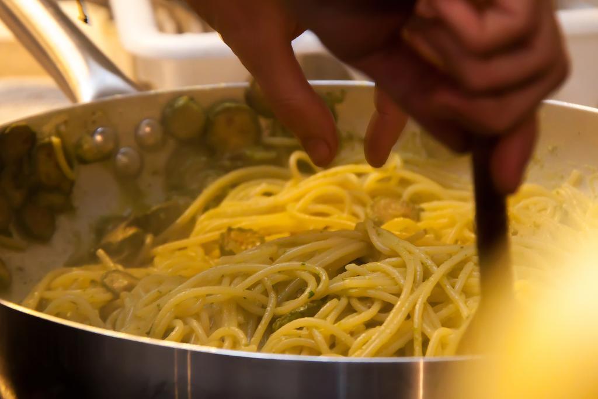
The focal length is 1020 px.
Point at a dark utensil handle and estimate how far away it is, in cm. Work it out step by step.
Location: (491, 227)
Opposite edges: (481, 138), (499, 305)
Span in the image = sqrt((499 - 481)^2 + (305 - 138)^2) = 168 px
Actual span: about 8.5 cm
Depth = focal length * actual span / span in the image = 1020 * 8.5 / 168 = 51.6 cm
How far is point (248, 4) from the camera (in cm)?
69.4
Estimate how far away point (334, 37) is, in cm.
47.2
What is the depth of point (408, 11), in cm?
46.7
